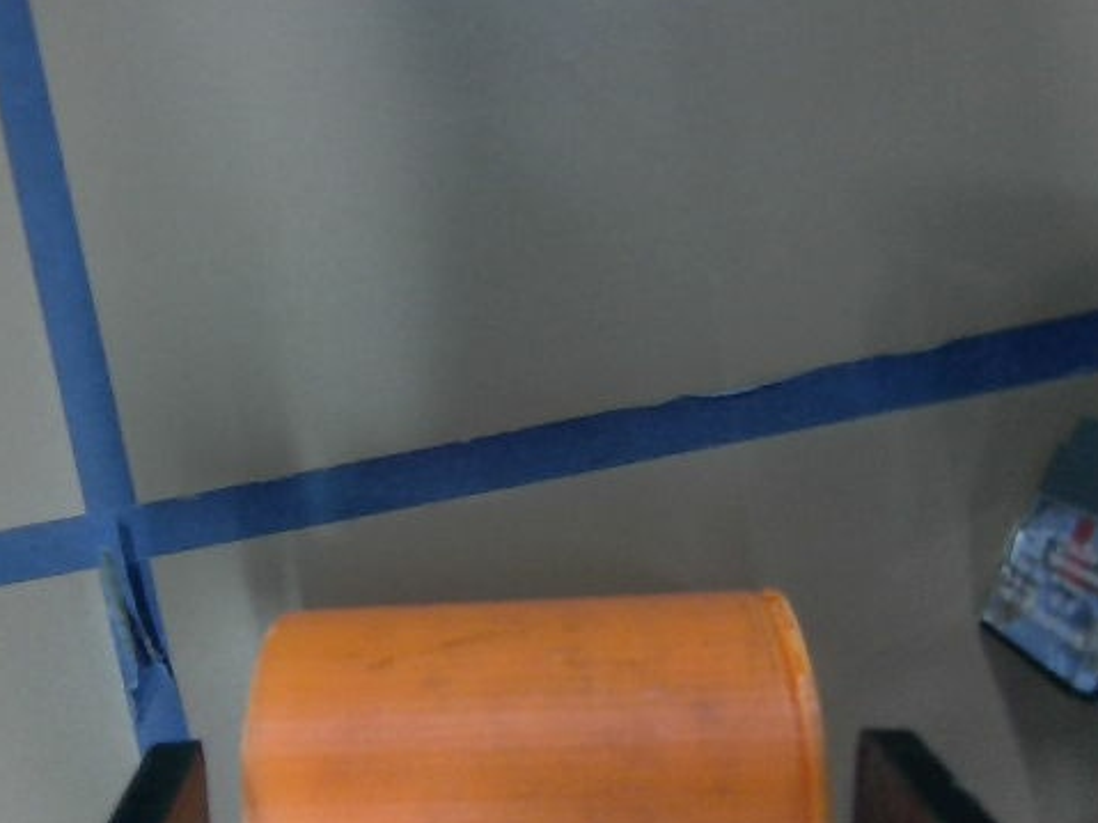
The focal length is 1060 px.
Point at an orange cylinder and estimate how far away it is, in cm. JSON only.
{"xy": [617, 698], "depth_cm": 14.9}
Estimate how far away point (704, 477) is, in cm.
18.5
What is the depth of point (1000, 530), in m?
0.180
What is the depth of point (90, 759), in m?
0.199
